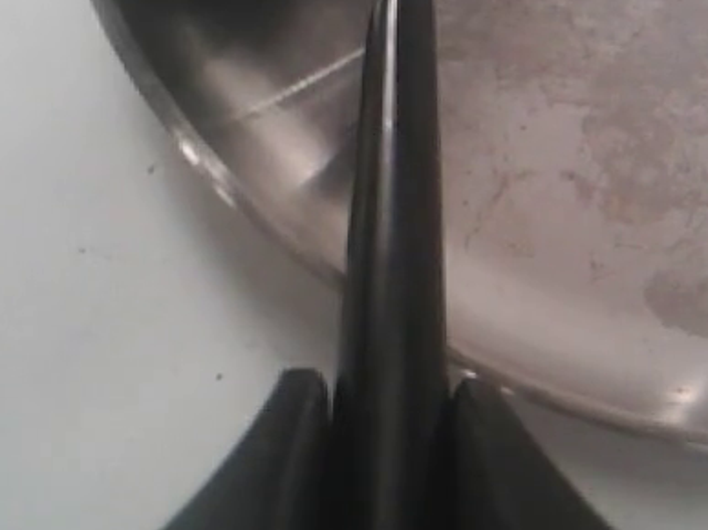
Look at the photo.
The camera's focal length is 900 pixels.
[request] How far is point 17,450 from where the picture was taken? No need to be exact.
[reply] About 15 cm from the camera.
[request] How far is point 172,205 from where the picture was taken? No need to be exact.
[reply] About 17 cm from the camera.
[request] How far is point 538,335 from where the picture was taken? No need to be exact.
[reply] About 16 cm from the camera.
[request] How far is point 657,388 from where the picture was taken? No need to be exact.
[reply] About 16 cm from the camera.
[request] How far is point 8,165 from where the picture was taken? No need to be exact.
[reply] About 17 cm from the camera.
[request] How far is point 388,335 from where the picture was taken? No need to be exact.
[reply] About 11 cm from the camera.
